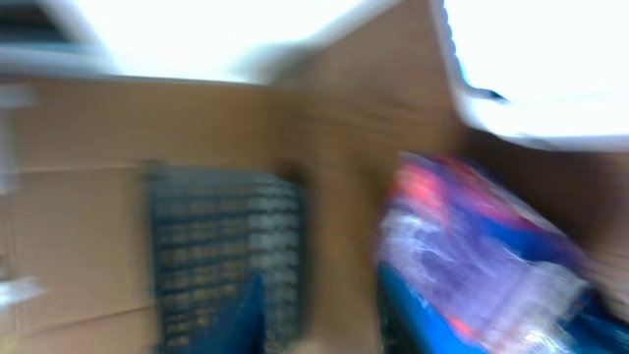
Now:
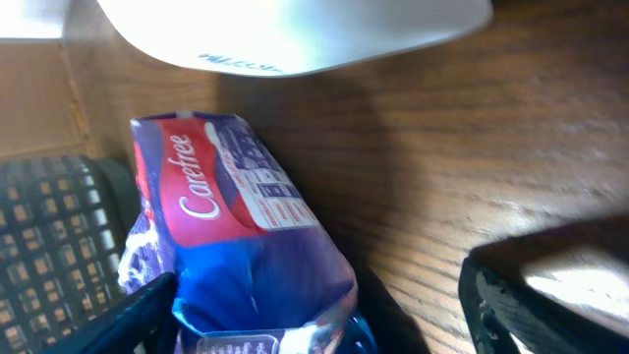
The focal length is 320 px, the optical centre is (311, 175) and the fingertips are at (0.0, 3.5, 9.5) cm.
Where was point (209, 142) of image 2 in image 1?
[481, 178]
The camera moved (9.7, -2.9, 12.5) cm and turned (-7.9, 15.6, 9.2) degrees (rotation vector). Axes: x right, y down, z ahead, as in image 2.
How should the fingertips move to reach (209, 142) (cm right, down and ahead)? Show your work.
Same point in image 1: (481, 178)
Lens distortion: small
Corrected for the turn = (481, 178) rotated by (7.9, -15.6, -9.2) degrees = (378, 117)
Disparity in x = 378 − 209 = 169 px
Pixels from centre = 378 − 311 = 67 px
Depth = (focal length × move right − pixels from centre × move ahead) ÷ disparity = (320 × 9.7 − 67 × 12.5) ÷ 169 = (3104 − 837.5) ÷ 169 = 2266.5 ÷ 169 = 13.4 cm
Right of the camera = (x − centre x) × depth ÷ focal length = (209 − 311) × 13.4 ÷ 320 = -4.3 cm
Down from the camera = (y − centre y) × depth ÷ focal length = (142 − 175) × 13.4 ÷ 320 = -1.4 cm
Offset = (right, down, depth) − fingertips = (-4.3, -1.4, 13.4) − (0.0, 3.5, 9.5) = (-4.3, -4.9, 3.9) cm
Between the fingers? no
